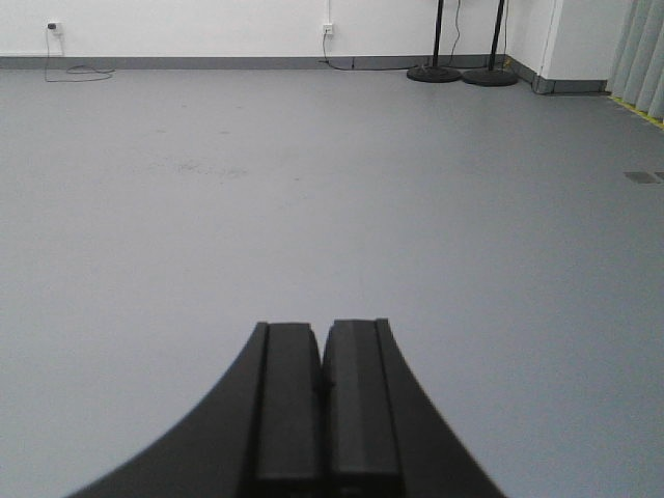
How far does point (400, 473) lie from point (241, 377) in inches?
1.67

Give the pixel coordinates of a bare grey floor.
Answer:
[312, 208]

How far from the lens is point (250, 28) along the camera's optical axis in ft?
12.225

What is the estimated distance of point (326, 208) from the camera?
6.579 ft

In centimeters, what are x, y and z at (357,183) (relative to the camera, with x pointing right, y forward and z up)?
(15.2, 220.5, 19.0)

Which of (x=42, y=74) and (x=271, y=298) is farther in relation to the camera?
(x=42, y=74)

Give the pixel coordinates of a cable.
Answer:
[78, 71]

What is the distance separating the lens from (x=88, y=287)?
1.567 m

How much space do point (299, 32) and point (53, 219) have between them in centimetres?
242.4

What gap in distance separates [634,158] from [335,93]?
1728 mm

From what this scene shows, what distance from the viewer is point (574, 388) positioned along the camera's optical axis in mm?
1232

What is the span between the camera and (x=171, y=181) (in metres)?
2.222

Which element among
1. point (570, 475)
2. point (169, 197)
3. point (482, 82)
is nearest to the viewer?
point (570, 475)

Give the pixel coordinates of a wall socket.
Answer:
(55, 25)

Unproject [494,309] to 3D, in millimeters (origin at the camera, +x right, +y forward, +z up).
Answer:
(490, 1479, -234)

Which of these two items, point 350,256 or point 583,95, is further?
point 583,95

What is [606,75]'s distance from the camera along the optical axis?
10.782 feet

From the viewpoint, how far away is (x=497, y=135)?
8.817ft

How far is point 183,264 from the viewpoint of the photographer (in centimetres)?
167.6

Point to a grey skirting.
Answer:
[209, 62]

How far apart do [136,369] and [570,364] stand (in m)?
1.069
